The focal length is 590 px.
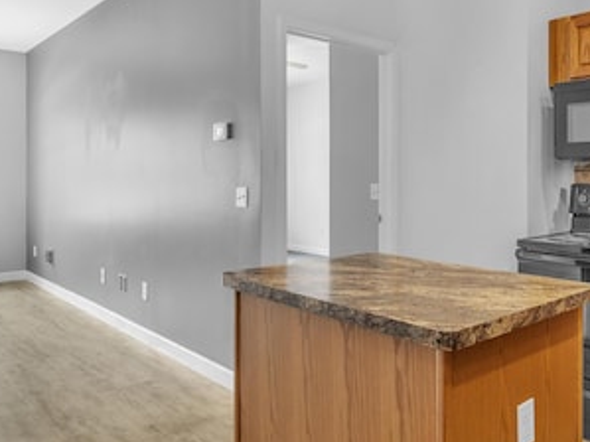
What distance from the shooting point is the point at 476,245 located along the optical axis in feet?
10.5

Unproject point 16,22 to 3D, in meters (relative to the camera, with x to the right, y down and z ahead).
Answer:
(-2.54, -1.89, 6.07)

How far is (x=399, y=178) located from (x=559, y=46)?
4.19ft

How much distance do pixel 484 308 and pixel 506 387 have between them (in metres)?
0.21

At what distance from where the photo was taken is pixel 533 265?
2.67 metres

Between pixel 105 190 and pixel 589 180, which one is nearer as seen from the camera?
pixel 589 180

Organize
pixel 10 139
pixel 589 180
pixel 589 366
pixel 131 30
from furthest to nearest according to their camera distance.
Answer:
pixel 10 139 → pixel 131 30 → pixel 589 180 → pixel 589 366

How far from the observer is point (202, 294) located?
388cm

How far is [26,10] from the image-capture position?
5.64 metres

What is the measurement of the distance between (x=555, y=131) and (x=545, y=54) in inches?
17.2

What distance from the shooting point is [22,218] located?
751 cm

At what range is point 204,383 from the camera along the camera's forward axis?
3.71 metres

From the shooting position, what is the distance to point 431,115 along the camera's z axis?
3.45m

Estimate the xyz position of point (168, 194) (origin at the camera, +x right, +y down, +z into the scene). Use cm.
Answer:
(-83, -19, 429)

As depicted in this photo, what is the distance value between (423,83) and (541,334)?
238cm

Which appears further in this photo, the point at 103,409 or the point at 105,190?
the point at 105,190

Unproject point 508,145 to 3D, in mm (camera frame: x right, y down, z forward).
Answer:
(1152, -410, 2988)

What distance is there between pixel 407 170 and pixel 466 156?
0.49 metres

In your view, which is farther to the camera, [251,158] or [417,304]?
[251,158]

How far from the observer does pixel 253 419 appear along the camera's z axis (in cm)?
188

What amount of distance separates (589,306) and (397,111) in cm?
177

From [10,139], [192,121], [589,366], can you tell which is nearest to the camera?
[589,366]

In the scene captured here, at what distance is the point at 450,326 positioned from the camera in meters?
1.17
